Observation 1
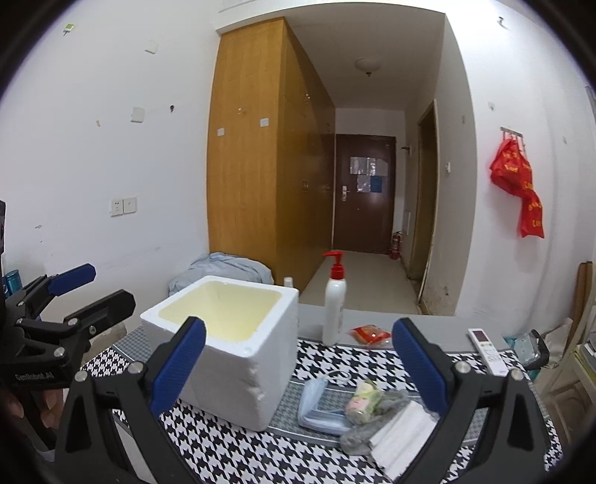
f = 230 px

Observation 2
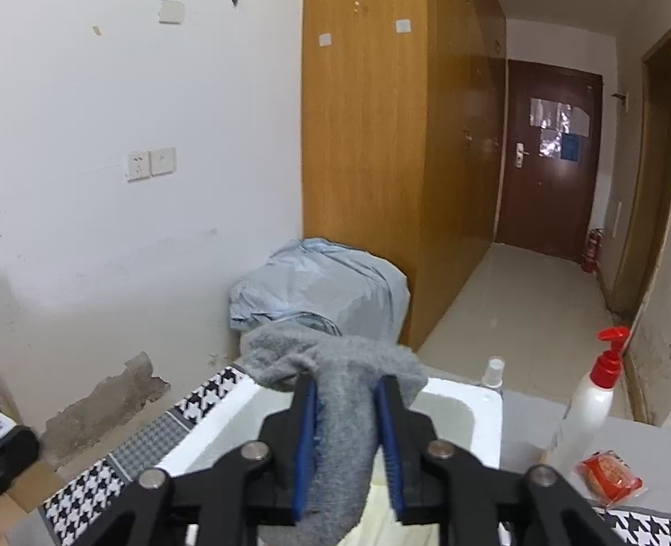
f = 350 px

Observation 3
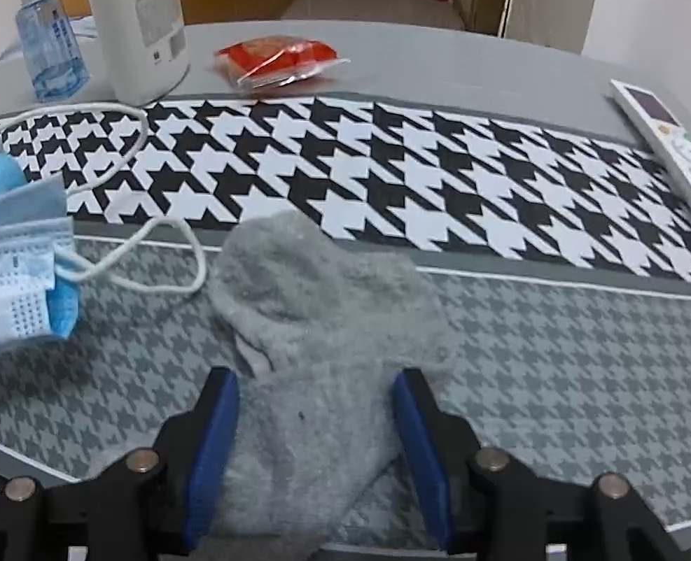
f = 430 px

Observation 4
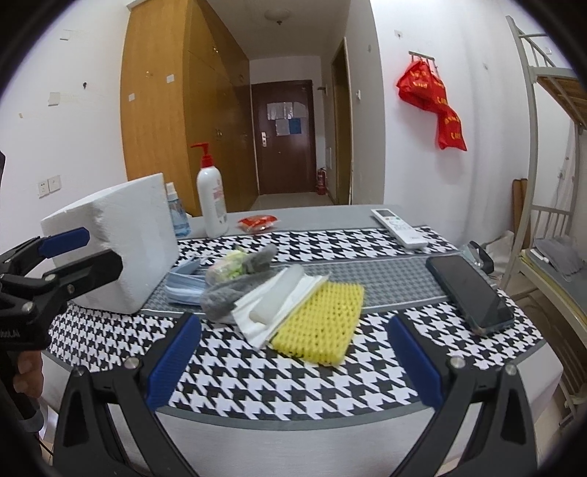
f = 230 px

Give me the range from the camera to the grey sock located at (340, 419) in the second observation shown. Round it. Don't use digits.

Ten centimetres

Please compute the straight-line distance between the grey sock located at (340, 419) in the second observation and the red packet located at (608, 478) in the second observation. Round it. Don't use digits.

Thirty-seven centimetres

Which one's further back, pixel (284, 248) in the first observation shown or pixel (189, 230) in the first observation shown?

Pixel (284, 248) in the first observation shown

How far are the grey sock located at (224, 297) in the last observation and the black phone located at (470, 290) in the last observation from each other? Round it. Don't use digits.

Thirty centimetres

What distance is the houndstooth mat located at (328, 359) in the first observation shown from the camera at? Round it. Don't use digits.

Forty-one centimetres

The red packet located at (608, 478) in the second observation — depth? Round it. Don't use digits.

Twenty-four centimetres

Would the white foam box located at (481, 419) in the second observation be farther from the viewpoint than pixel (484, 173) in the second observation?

No

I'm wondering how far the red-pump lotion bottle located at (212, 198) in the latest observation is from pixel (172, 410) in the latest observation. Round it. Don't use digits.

Thirty-seven centimetres

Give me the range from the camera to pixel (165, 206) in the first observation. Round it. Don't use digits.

One hundred twenty-five centimetres

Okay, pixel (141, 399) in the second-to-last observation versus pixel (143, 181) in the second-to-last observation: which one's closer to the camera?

Pixel (141, 399) in the second-to-last observation

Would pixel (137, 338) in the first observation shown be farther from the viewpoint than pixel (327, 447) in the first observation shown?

Yes

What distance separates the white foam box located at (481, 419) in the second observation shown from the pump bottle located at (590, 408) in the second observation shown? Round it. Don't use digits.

Thirteen centimetres

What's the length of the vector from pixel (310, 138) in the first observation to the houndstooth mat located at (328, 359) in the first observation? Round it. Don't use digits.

Two hundred twenty centimetres

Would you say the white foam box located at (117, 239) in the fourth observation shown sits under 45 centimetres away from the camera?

Yes

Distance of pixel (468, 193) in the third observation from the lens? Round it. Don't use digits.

Twenty centimetres

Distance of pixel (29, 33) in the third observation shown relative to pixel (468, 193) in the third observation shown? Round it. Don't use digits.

Thirty-four centimetres

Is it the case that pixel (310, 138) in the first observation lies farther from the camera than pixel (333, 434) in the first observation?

Yes

